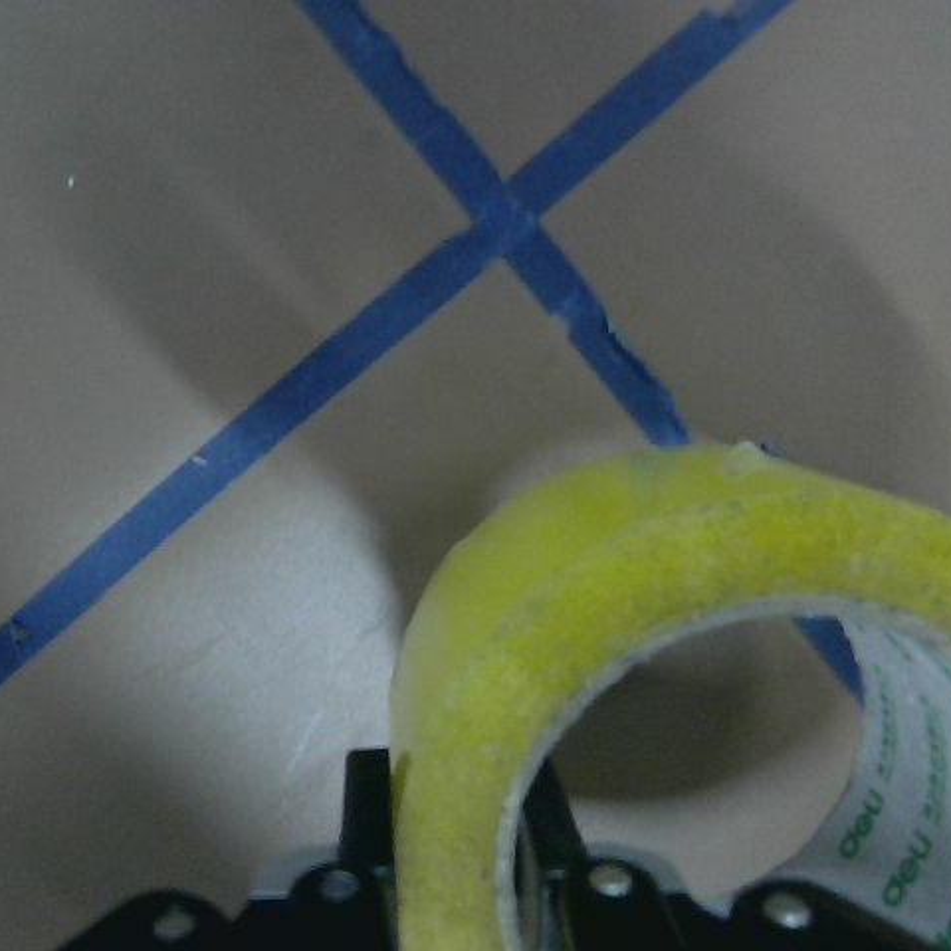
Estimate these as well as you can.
> To point the jaws dead-on at the tape at x=636, y=553, how much should they move horizontally and vertically in the gripper's frame (m)?
right by 0.022 m, up by 0.052 m
> Depth reading at the tape at x=636, y=553 (m)?
approximately 0.119 m
